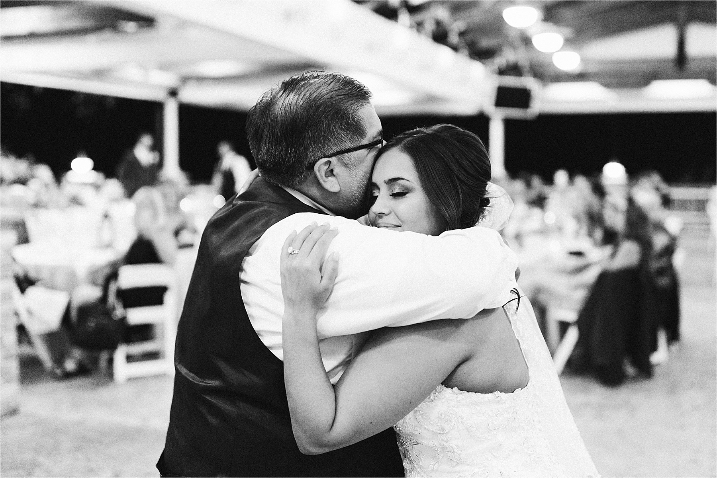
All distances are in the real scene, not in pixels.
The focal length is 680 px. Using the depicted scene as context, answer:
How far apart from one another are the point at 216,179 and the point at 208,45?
5.95 feet

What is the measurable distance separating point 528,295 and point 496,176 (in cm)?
563

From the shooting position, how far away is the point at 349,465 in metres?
1.23

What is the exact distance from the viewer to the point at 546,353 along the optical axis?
60.3 inches

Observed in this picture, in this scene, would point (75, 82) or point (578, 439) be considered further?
point (75, 82)

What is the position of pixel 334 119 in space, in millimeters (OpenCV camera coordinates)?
(-42, -213, 1220)

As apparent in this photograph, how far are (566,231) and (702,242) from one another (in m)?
8.61

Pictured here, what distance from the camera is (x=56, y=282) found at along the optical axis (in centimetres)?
517

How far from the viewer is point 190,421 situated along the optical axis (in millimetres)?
1240

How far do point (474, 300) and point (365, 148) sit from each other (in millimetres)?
384

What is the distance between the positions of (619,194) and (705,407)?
2.74m

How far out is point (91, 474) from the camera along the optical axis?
329 cm

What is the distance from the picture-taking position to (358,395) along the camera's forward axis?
105 centimetres

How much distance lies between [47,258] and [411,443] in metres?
4.74

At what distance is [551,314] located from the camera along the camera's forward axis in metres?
5.48

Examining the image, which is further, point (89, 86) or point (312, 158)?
point (89, 86)

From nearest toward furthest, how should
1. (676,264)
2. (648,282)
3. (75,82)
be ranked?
1. (648,282)
2. (676,264)
3. (75,82)

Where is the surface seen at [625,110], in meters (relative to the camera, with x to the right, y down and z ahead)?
(6.89, -3.31, 17.62)

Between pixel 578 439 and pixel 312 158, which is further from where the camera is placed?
pixel 578 439

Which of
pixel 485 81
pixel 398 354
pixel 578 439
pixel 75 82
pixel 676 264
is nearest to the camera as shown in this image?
pixel 398 354

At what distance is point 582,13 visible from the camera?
41.5 ft

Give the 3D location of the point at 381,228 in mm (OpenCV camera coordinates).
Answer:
(39, -18, 1192)

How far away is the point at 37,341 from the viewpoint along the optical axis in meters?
5.03
